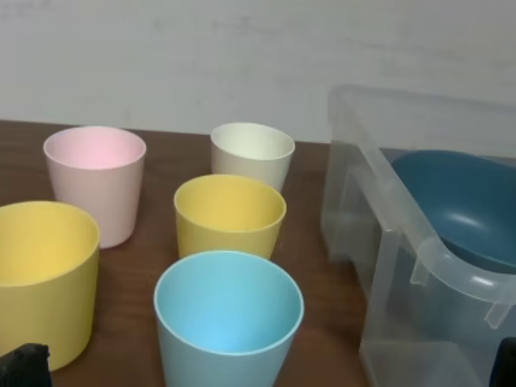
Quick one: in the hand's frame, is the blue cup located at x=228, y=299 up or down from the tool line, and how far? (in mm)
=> Shift 102 millimeters down.
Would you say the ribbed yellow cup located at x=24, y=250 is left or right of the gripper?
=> The ribbed yellow cup located at x=24, y=250? left.
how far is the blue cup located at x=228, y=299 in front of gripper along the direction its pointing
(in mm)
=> 152 millimeters forward.
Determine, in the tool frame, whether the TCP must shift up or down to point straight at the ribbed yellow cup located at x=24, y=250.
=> It's down in the gripper's frame.
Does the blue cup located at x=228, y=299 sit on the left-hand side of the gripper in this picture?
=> Yes.
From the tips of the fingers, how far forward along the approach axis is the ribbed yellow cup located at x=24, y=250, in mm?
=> Approximately 178 millimeters.
